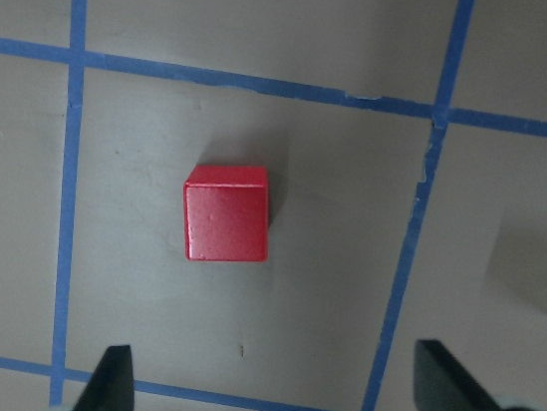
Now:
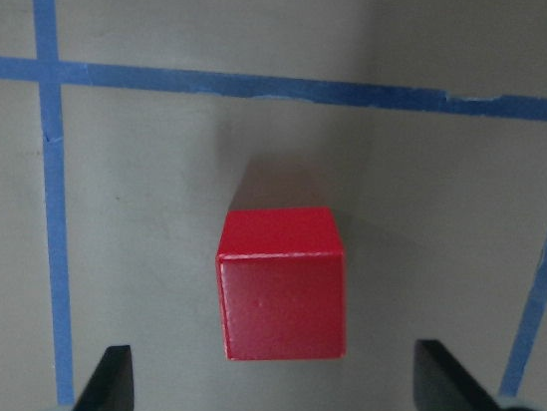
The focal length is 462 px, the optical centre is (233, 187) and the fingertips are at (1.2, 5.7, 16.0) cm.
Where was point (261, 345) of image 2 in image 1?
[211, 249]
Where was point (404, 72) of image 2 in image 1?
[317, 76]
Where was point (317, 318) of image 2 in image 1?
[249, 231]
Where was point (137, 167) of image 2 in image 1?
[133, 130]
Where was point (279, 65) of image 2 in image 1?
[235, 65]
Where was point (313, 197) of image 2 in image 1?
[255, 159]
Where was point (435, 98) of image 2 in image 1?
[338, 95]
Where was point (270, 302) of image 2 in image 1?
[218, 217]
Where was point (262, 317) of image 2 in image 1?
[212, 228]
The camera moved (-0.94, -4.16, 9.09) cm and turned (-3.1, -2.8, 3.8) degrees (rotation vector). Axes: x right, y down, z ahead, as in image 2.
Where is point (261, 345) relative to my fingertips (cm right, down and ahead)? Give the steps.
In image 1: (211, 249)
Lens distortion: small
Corrected for the turn = (211, 249) rotated by (3.1, 2.8, -3.8) degrees = (237, 224)
Parallax in y = 224 − 345 = -121 px
Pixels from centre = 224 − 187 = 37 px
Depth = (focal length × move down − pixels from centre × move ahead) / parallax = (462 × (-4.16) − 37 × 9.09) / (-121) = (-1921.92 − 336.33) / (-121) = -2258.25 / (-121) = 18.7 cm
Right of the camera = (x − centre x) × depth / focal length = (261 − 233) × 18.7 / 462 = 1.1 cm
Down from the camera = (y − centre y) × depth / focal length = (345 − 187) × 18.7 / 462 = 6.4 cm
Offset = (right, down, depth) − fingertips = (1.1, 6.4, 18.7) − (1.2, 5.7, 16.0) = (-0.1, 0.7, 2.7) cm
Is that point where the fingertips would close? no
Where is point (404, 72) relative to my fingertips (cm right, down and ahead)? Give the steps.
In image 1: (317, 76)
Lens distortion: small
Corrected for the turn = (317, 76) rotated by (3.1, 2.8, -3.8) degrees = (333, 42)
Parallax in x = 333 − 404 = -71 px
Pixels from centre = 333 − 233 = 100 px
Depth = (focal length × move right − pixels from centre × move ahead) / parallax = (462 × (-0.94) − 100 × 9.09) / (-71) = (-434.28 − 909) / (-71) = -1343.28 / (-71) = 18.9 cm
Right of the camera = (x − centre x) × depth / focal length = (404 − 233) × 18.9 / 462 = 7.0 cm
Down from the camera = (y − centre y) × depth / focal length = (72 − 187) × 18.9 / 462 = -4.7 cm
Offset = (right, down, depth) − fingertips = (7.0, -4.7, 18.9) − (1.2, 5.7, 16.0) = (5.8, -10.4, 2.9) cm
Is that point where the fingertips would close? no
